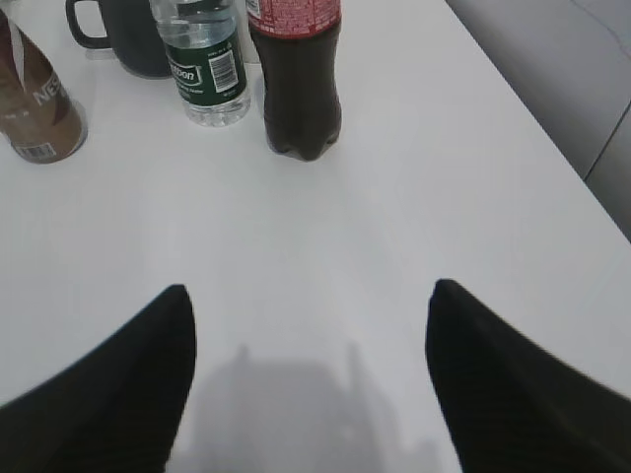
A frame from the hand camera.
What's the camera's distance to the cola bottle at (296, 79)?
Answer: The cola bottle at (296, 79) sits about 12.5 in away.
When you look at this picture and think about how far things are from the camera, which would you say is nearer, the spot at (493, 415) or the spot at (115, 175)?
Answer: the spot at (493, 415)
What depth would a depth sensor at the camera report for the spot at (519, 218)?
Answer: Roughly 13.3 in from the viewpoint.
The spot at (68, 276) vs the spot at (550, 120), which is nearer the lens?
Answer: The spot at (68, 276) sits closer.
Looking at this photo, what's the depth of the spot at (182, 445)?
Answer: Depth: 10.3 in.
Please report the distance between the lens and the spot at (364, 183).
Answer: 14.3 in from the camera.
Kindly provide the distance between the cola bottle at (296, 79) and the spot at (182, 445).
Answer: Approximately 8.9 in.
